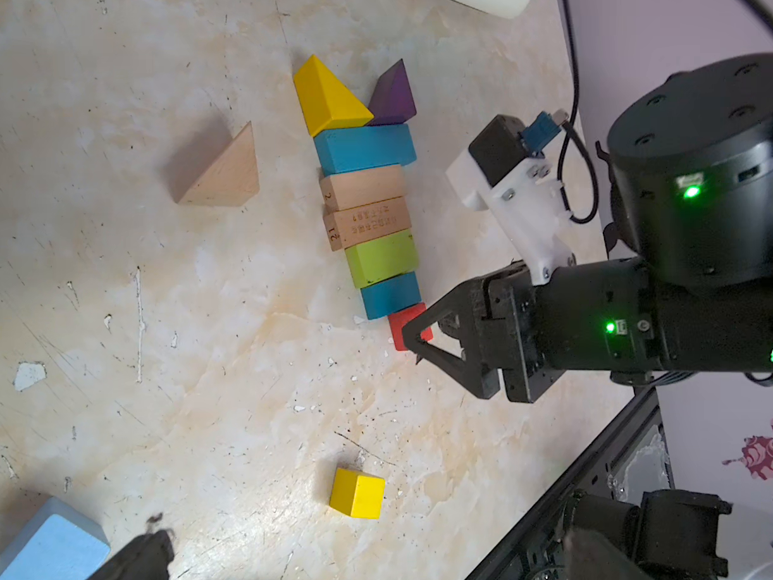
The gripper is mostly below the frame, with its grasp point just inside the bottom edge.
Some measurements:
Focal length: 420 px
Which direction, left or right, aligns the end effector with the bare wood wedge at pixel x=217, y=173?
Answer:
Left.
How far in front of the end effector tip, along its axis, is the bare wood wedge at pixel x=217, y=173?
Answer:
Roughly 182 mm.
